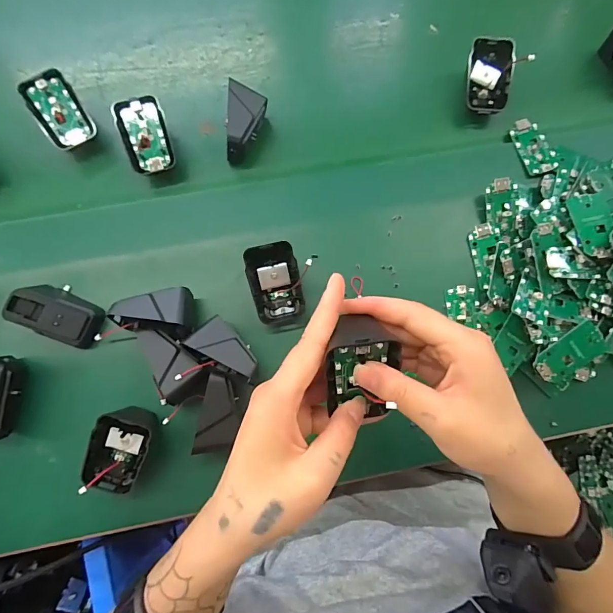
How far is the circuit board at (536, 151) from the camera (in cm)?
39.7
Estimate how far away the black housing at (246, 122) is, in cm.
38.1
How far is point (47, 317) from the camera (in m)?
0.32
